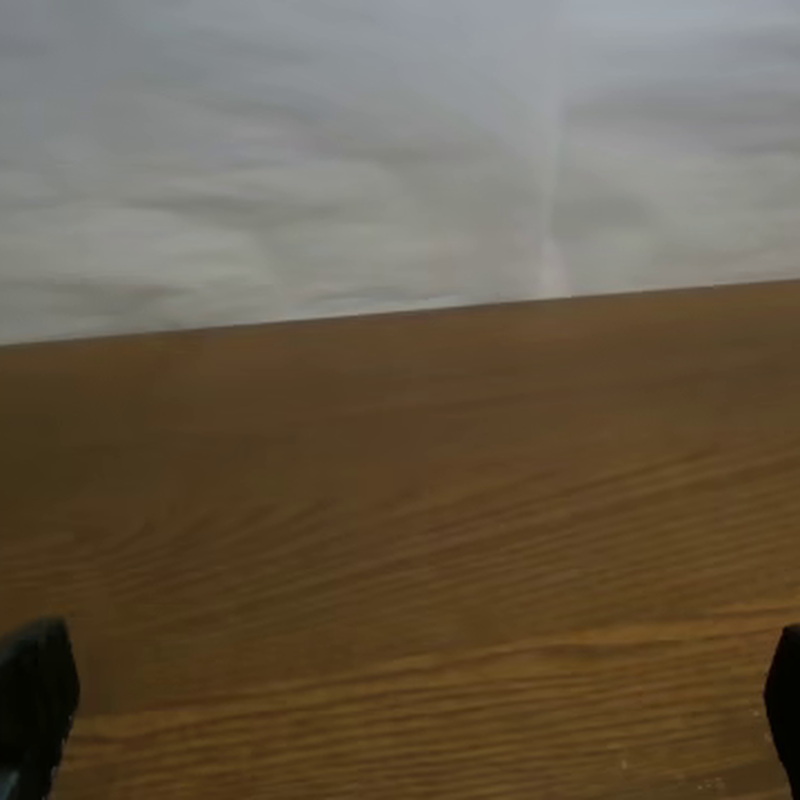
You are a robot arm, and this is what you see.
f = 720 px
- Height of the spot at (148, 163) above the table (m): 0.14
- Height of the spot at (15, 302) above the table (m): 0.03
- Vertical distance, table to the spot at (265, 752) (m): 0.00
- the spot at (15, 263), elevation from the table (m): 0.07
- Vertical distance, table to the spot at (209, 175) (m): 0.13
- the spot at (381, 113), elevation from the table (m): 0.17
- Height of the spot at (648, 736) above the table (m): 0.00
